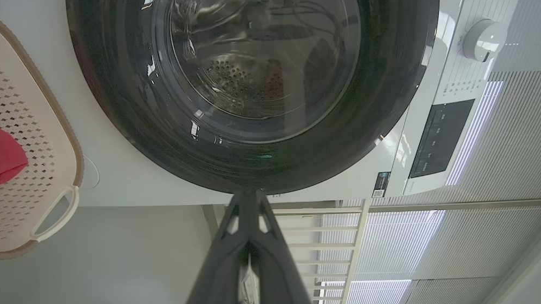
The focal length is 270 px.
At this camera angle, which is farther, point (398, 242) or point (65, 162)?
point (398, 242)

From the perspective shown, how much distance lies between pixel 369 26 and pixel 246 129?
0.826ft

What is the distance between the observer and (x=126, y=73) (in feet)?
1.281

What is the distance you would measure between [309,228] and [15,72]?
1962 millimetres

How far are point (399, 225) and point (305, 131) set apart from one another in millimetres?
1929

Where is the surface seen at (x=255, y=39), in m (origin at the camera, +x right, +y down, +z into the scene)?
(-0.024, -0.178, 0.433)

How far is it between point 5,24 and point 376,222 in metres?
2.178

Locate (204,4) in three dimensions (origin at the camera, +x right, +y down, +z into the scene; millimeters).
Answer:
(-99, -224, 410)

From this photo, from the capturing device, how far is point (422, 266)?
7.602ft

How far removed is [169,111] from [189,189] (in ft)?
0.592

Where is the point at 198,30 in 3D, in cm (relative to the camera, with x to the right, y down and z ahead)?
(-11.4, -19.3, 42.6)

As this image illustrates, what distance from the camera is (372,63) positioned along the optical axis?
39.5 centimetres

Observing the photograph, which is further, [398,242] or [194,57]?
[398,242]

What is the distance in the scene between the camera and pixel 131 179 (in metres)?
0.529

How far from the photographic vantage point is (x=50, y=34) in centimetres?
38.1

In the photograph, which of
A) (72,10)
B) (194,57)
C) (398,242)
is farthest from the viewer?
(398,242)

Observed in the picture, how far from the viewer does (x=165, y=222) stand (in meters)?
1.129

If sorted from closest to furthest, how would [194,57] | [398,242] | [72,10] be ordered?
1. [72,10]
2. [194,57]
3. [398,242]

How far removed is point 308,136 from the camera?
1.524 ft

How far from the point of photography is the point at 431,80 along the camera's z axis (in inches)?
17.18

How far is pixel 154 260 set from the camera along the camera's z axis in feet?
3.282

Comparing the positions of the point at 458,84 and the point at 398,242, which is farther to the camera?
the point at 398,242

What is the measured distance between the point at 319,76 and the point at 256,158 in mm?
174
